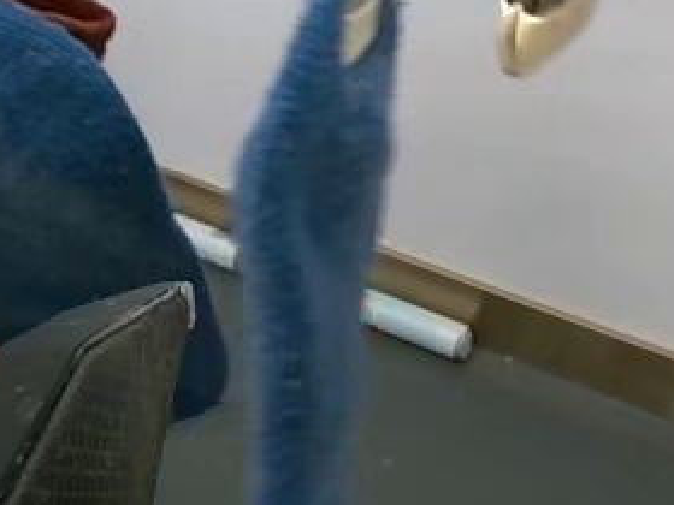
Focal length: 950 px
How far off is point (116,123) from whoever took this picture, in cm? 25.7 cm
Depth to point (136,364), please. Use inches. 3.5 in
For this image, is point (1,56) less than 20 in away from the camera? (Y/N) Y
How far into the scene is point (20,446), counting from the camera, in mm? 70 mm
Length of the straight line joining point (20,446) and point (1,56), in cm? 19.1 cm
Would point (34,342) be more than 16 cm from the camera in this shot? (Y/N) N
